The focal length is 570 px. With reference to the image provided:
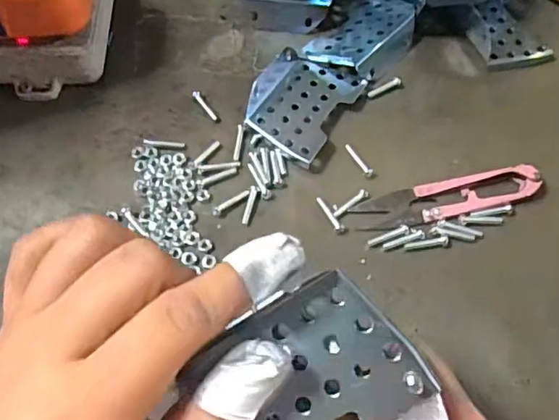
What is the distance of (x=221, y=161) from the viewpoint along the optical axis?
0.313 m

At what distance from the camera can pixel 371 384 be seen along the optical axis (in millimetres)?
162

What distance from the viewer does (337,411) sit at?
16.3 centimetres

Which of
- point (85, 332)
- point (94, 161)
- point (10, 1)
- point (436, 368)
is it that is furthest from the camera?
point (94, 161)

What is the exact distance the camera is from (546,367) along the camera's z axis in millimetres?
271

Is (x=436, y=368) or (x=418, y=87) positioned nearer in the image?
(x=436, y=368)

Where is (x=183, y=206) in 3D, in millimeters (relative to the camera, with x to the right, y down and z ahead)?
(-50, -2, 299)

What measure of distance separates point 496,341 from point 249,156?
0.157 m

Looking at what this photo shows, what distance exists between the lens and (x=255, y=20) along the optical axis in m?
0.359

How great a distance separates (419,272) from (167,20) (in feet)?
0.723

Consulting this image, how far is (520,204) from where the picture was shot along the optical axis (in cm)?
30.6

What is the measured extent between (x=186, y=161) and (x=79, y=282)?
16.3 cm

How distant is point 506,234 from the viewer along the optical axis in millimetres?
300

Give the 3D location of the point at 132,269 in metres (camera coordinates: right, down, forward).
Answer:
(-0.039, 0.016, 0.152)

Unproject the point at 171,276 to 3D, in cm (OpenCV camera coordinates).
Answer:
(-3.0, 1.9, 15.8)

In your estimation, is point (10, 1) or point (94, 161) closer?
point (10, 1)

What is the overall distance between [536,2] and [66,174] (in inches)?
12.54

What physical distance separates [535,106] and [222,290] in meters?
0.267

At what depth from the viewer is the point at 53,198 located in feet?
0.986

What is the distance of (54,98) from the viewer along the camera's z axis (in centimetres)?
33.2

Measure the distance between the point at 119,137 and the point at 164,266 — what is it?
182 mm

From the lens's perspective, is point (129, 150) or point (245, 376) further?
point (129, 150)

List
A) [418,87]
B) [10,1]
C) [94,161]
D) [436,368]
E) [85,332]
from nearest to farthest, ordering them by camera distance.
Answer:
[85,332]
[436,368]
[10,1]
[94,161]
[418,87]
